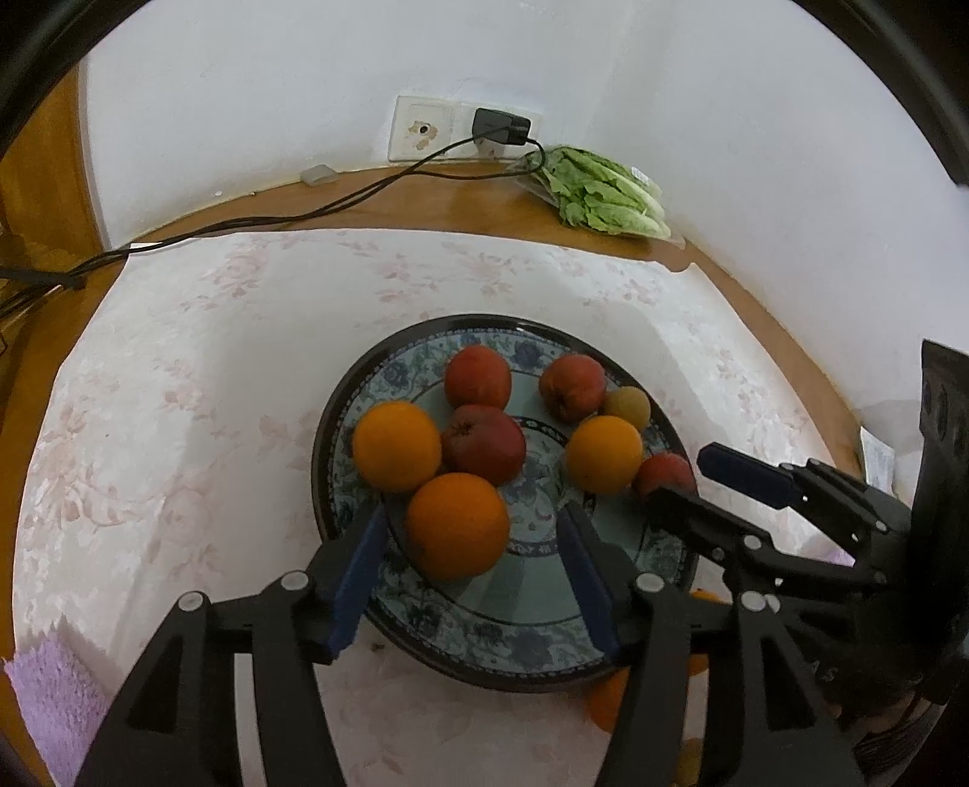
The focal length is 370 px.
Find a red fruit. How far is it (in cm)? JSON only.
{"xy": [482, 441], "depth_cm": 13.0}
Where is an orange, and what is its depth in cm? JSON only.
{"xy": [395, 438], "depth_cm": 12.0}
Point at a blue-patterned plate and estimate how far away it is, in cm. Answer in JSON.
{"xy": [509, 629], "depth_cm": 11.7}
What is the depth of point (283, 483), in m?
0.13
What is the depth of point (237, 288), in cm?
19.4
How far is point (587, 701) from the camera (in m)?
0.11
